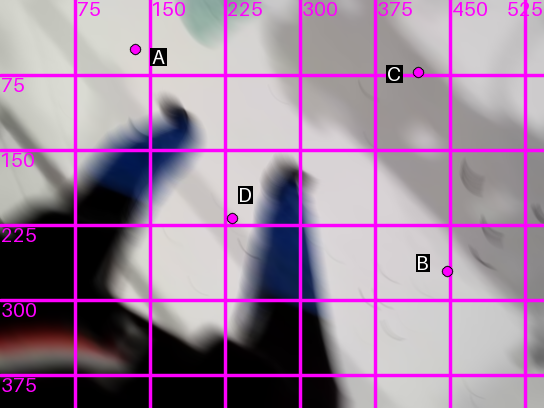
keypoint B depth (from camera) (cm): 22.7
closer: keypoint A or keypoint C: keypoint C
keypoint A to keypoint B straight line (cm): 23.2
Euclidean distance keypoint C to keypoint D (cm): 16.3
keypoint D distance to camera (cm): 30.0
